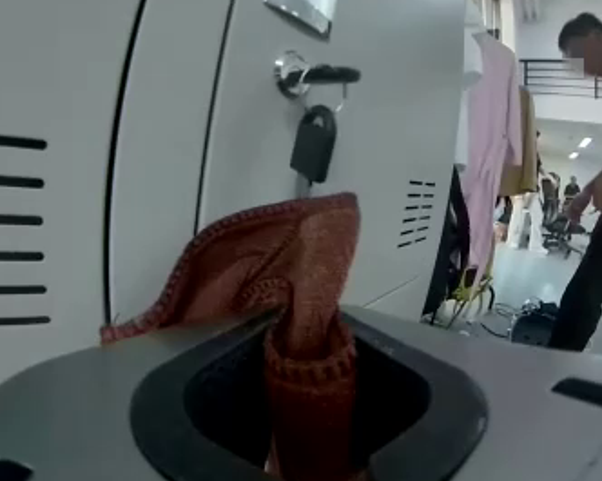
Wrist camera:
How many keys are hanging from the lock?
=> One
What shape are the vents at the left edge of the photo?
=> Long, narrow horizontal slots
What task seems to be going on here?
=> A gripper seems to be handling a reddish-brown cloth item in front of a locker.
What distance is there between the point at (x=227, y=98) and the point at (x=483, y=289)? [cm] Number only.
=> 177.1
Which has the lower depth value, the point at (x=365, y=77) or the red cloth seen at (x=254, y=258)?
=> red cloth seen at (x=254, y=258)
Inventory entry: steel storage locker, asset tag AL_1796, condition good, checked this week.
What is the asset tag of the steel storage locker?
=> AL_1796
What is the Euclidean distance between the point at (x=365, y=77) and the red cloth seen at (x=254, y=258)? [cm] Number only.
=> 11.9
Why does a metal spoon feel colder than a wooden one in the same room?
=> Metal conducts heat away from your hand faster than wood does.
